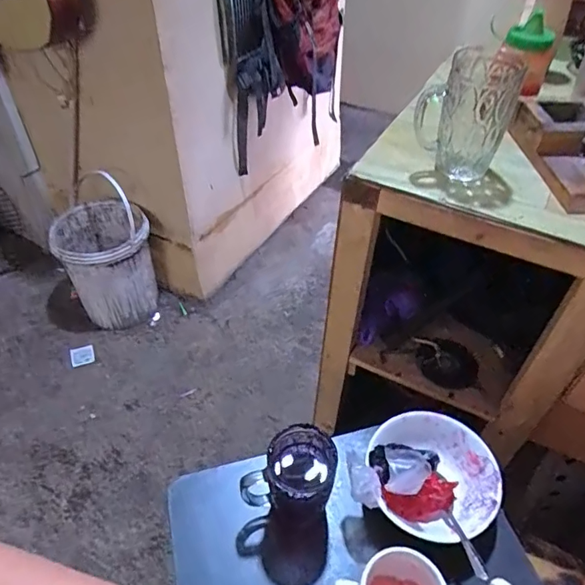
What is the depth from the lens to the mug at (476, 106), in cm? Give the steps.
Edges: (509, 51), (451, 179)
Actual size parallel to the image plane: about 16.3 cm
Apparent size = sqrt((509 - 451)^2 + (179 - 51)^2) = 141 px
Focal length: about 490 px
Depth = focal length * actual size / apparent size = 490 * 16.3 / 141 = 56.6 cm
